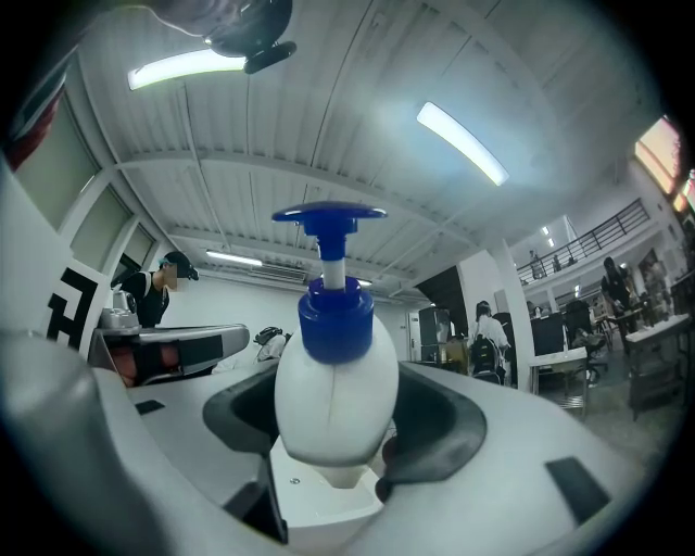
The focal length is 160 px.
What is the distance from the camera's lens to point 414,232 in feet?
8.154

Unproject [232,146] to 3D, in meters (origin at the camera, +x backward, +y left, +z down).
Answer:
(-1.206, 1.175, -1.382)

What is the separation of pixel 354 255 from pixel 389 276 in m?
0.962

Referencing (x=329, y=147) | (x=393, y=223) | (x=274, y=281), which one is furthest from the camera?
(x=274, y=281)

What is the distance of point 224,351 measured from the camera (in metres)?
0.125

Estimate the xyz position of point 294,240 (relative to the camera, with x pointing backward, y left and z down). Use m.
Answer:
(-2.787, 0.917, -0.691)

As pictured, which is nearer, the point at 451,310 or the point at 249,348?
the point at 249,348

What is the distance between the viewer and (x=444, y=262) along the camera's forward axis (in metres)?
2.842

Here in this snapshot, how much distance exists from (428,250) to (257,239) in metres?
3.177

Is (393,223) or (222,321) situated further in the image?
(222,321)

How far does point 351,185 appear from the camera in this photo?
1635 millimetres

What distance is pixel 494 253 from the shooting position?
11.229ft

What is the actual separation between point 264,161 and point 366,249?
2.133 metres

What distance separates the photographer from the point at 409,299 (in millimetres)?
4660

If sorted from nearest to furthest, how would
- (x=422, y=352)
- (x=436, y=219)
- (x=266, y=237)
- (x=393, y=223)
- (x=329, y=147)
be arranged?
1. (x=329, y=147)
2. (x=436, y=219)
3. (x=393, y=223)
4. (x=266, y=237)
5. (x=422, y=352)

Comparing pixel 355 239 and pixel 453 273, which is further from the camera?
pixel 453 273

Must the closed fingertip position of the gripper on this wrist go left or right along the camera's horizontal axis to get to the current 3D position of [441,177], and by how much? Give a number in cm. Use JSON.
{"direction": "right", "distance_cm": 108.5}

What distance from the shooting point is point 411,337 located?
4881 mm

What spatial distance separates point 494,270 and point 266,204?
5093mm

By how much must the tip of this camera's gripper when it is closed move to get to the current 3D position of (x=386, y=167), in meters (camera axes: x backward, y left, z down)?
(-1.419, -0.427, -1.247)

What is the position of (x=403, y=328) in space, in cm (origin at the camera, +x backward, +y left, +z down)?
(-494.5, -180.7, 156.0)

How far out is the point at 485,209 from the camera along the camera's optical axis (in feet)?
5.944

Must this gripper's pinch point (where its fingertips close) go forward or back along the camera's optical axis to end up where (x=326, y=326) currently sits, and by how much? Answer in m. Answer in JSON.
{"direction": "back", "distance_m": 0.054}

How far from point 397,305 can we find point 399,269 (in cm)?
191.7

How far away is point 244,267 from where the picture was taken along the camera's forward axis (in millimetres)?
3505

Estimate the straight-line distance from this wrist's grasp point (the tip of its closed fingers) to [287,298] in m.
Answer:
4.203

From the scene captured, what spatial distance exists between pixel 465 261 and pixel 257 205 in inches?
149.08
